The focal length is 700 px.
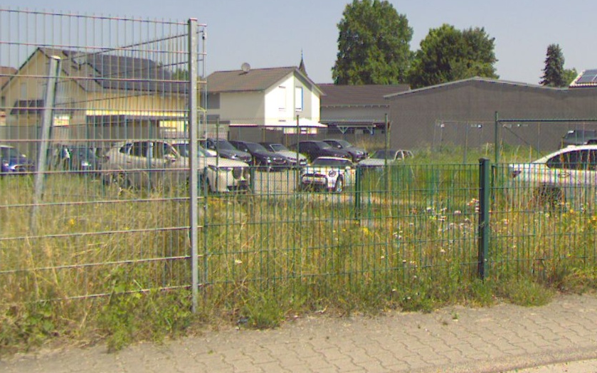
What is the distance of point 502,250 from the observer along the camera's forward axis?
647cm

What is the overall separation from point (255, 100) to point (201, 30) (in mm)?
57312

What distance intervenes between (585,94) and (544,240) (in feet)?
135

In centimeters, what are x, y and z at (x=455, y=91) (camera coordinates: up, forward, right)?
(646, 4877, 1115)

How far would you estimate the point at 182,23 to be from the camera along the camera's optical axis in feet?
16.2

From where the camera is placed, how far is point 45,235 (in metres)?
4.98

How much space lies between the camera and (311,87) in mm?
67506

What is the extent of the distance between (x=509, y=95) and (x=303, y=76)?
80.1 feet

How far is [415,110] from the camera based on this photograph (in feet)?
166

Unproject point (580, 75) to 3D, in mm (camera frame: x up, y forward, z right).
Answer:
(6944, 44445, 18469)

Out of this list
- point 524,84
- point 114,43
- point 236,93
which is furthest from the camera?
point 236,93

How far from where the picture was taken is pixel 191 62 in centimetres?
504

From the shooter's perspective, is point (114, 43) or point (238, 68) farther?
point (238, 68)

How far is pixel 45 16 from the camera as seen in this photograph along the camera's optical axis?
461 cm

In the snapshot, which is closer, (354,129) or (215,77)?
(354,129)

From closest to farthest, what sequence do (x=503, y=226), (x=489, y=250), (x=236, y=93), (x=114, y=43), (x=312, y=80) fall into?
(x=114, y=43) < (x=489, y=250) < (x=503, y=226) < (x=236, y=93) < (x=312, y=80)

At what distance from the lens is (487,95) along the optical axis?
47524mm

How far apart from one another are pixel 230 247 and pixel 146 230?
7314 mm

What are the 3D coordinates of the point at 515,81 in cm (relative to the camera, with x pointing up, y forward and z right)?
(681, 4634, 1471)

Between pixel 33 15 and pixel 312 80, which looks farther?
pixel 312 80

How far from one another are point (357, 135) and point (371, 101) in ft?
81.1

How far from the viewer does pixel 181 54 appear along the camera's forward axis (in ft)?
16.4

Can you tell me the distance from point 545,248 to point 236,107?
190ft
